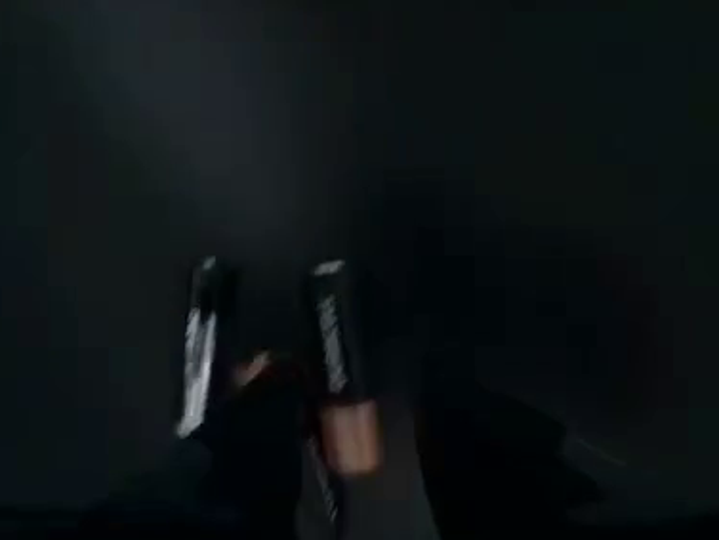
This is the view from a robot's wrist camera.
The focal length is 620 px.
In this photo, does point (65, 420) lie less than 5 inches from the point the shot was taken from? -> Nope
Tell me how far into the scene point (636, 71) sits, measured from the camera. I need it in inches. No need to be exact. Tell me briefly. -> Estimated at 6 inches.
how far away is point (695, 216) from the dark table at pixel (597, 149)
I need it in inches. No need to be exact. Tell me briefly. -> It comes to 1 inch.
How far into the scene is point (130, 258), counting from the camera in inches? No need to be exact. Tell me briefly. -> Close to 6 inches.
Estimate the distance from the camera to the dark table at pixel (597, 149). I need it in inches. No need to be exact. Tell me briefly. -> It's about 6 inches away.
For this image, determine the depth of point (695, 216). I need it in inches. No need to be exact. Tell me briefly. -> About 6 inches from the camera.
